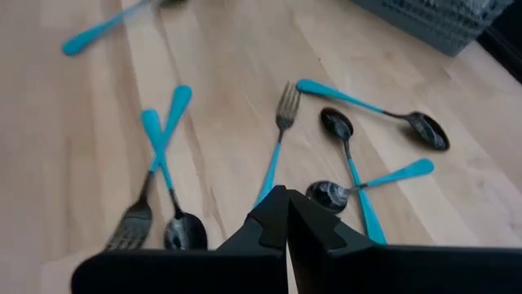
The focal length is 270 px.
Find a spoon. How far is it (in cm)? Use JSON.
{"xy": [426, 126], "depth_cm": 31.1}
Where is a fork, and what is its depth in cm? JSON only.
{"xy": [290, 97], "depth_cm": 31.9}
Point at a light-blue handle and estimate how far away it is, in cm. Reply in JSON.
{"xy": [311, 86], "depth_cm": 32.8}
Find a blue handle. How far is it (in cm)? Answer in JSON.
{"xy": [421, 167], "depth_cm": 29.4}
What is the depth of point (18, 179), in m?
0.228
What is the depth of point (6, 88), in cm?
27.1
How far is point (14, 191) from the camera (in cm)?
22.3
